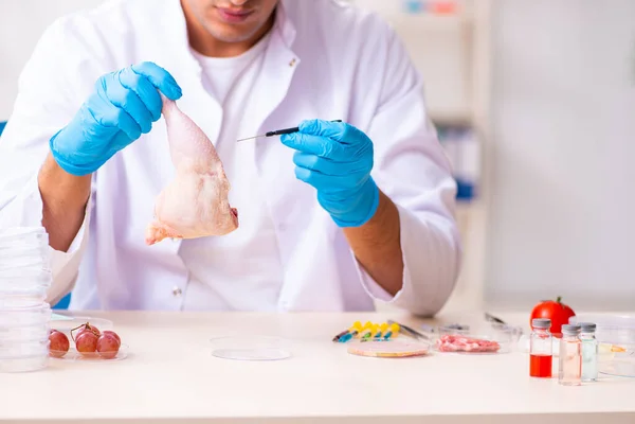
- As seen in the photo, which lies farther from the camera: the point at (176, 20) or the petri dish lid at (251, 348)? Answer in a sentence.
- For the point at (176, 20) versus the petri dish lid at (251, 348), the deeper object is the point at (176, 20).
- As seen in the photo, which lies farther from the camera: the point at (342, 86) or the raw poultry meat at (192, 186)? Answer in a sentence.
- For the point at (342, 86) versus the raw poultry meat at (192, 186), the deeper object is the point at (342, 86).
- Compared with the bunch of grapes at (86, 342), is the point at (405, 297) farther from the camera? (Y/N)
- Y.
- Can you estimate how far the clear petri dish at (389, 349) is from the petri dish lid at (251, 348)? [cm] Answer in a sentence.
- distance from the petri dish lid at (251, 348) to the clear petri dish at (389, 349) is roughly 16.1 cm
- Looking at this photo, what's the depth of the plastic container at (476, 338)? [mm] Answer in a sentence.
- Relative to the camera, the plastic container at (476, 338) sits at a depth of 1541 mm.
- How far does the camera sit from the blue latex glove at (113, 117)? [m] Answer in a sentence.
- The camera sees the blue latex glove at (113, 117) at a depth of 1.511 m.
